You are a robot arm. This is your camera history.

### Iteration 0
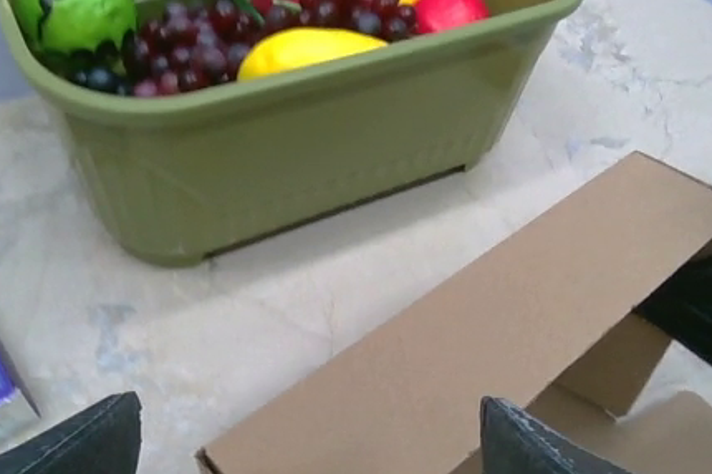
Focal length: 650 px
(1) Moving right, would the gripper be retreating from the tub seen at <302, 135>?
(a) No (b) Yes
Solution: b

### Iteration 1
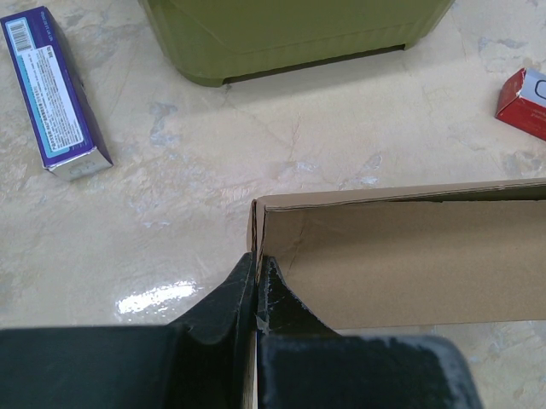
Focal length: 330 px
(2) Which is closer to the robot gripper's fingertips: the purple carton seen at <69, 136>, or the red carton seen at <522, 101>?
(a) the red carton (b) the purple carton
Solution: b
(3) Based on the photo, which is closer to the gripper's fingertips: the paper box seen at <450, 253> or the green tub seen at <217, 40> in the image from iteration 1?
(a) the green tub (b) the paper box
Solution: b
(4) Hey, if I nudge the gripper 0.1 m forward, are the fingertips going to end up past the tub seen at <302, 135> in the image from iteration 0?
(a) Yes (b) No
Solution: b
